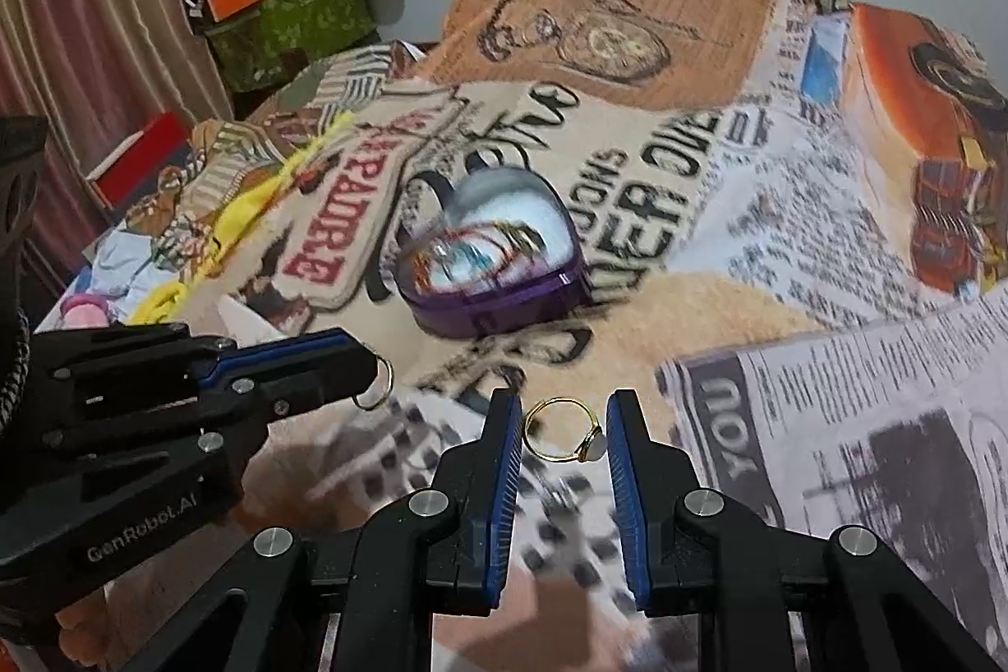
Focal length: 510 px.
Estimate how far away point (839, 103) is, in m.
0.481
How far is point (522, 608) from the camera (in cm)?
14.1
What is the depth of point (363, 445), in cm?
19.4
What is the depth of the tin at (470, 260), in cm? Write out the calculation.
Real size ≈ 9.8 cm
Edges: (397, 285), (573, 226)
Apparent size = sqrt((573 - 397)^2 + (285 - 226)^2) = 186 px
Distance from the camera = focal length * real size / apparent size = 510 * 9.8 / 186 = 26.9 cm
